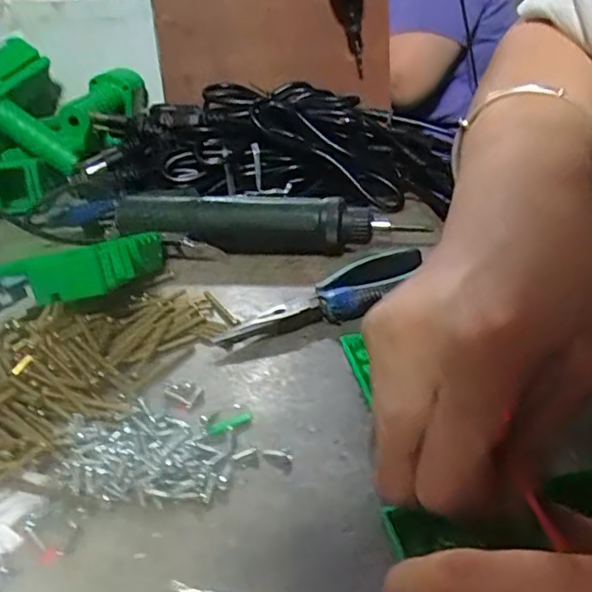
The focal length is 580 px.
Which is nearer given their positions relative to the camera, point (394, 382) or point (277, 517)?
point (394, 382)

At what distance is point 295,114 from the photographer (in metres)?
0.534

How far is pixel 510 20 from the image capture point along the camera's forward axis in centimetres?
112.6

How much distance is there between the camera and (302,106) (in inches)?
21.43

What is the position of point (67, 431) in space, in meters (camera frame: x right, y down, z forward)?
(-0.111, 0.066, 0.281)

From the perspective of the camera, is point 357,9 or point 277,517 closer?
point 277,517

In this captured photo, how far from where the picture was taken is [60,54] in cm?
73.9

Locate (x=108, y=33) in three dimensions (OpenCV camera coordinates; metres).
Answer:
(-0.228, -0.319, 0.700)

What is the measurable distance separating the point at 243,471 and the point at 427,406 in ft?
0.384

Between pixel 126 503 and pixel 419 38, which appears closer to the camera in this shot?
pixel 126 503

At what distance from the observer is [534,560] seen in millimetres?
128

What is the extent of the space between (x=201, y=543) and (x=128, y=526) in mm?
32

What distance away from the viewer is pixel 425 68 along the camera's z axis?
1.036 meters

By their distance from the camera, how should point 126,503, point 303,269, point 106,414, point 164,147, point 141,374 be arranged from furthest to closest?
point 164,147, point 303,269, point 141,374, point 106,414, point 126,503

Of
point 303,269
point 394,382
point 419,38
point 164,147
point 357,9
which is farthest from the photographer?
point 419,38

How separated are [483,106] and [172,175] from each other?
0.334m

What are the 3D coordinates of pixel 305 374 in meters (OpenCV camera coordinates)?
(0.005, 0.043, 0.314)

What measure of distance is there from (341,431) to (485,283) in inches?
4.95

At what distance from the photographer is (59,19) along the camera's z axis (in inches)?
25.70

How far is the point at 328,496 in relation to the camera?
24.0 cm

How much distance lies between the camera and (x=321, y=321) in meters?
0.359

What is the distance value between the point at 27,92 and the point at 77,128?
0.105m

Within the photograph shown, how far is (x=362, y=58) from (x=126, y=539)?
2.121ft
